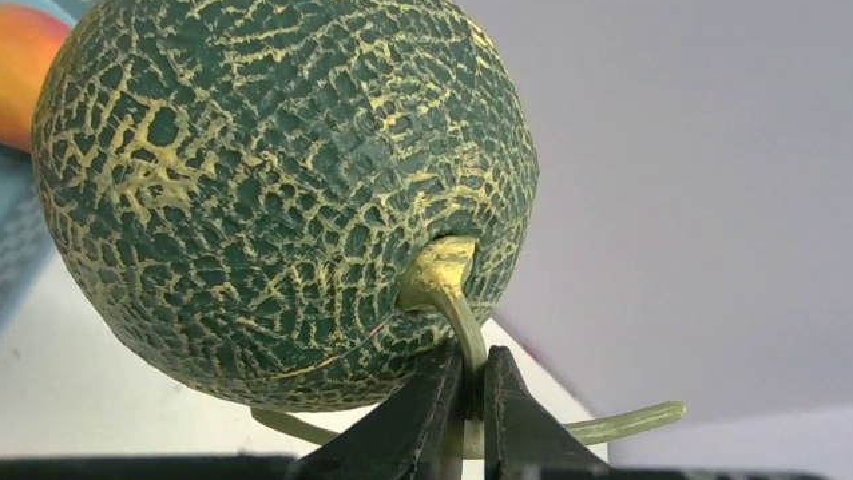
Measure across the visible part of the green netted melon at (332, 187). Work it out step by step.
Actual size ≈ 10.1 cm
Opposite edges: (38, 187), (535, 187)
Size in pixels = 535 − 38 = 497 px
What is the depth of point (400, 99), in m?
0.11
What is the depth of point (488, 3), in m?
0.46
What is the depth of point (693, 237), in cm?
65.9
